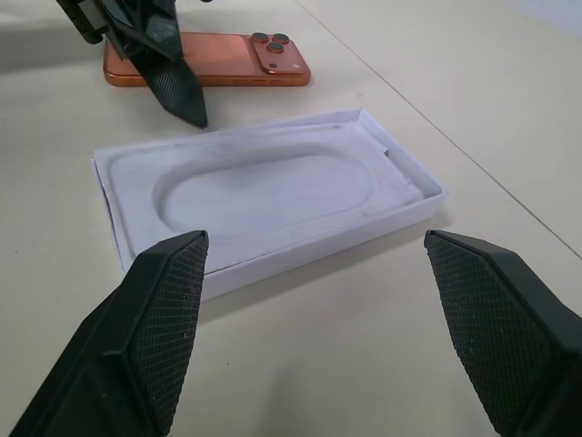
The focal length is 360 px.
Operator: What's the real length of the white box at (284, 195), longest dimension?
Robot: It measures roughly 0.188 m.
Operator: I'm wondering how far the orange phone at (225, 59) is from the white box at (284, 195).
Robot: Roughly 0.151 m.
